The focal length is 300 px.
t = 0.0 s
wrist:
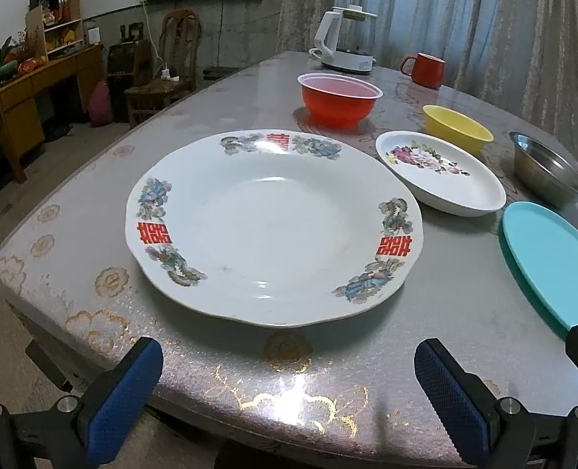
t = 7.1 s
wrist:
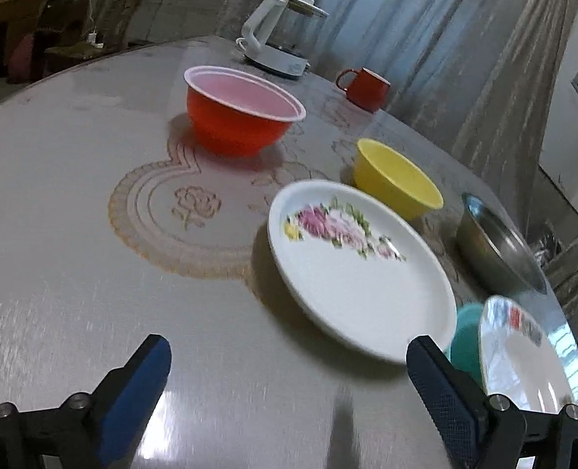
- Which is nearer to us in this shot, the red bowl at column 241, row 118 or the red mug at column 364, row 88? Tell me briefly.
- The red bowl is closest.
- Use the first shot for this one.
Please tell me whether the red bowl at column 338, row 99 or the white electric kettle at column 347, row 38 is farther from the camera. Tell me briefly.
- The white electric kettle is deeper.
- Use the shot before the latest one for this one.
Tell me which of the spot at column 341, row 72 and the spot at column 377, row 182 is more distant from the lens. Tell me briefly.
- The spot at column 341, row 72, it's more distant.
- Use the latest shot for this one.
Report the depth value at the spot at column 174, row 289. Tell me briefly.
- Looks like 14.7 cm.
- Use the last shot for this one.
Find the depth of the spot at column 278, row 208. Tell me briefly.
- I'd estimate 18.6 cm.
